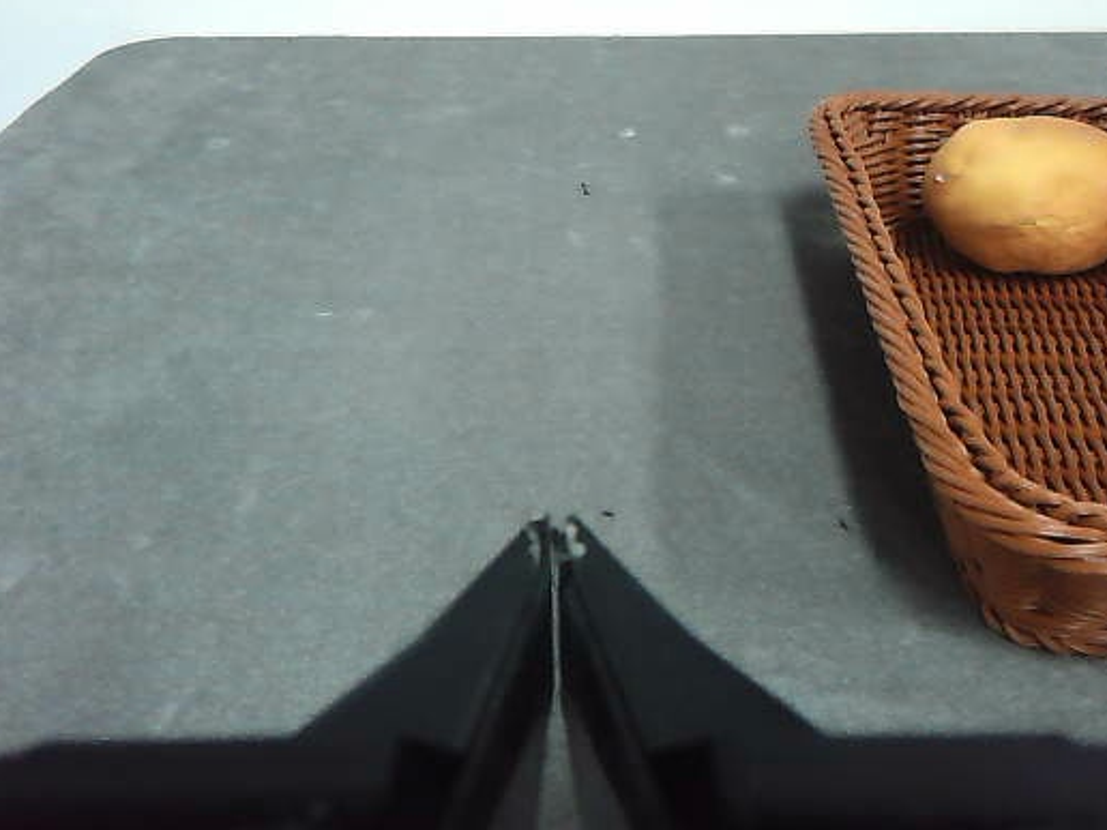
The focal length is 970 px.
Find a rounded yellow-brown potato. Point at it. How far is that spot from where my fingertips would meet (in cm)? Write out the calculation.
Where the fingertips would meet: at (554, 549), depth: about 13.3 cm
Rounded yellow-brown potato: at (1026, 191), depth: about 36.3 cm
Ahead = object depth - fingertip depth = 36.3 - 13.3 = 23.0 cm
Right of the fingertips: about 17.5 cm
Down from the fingertips: about -8.7 cm
Total distance = sqrt(ahead^2 + right^2 + down^2) = sqrt(23.0^2 + 17.5^2 + (-8.7)^2) = 30.2 cm
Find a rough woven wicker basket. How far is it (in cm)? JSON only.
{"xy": [1060, 399], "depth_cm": 32.9}
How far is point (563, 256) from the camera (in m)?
0.441
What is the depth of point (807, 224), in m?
0.468
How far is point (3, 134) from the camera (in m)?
0.571
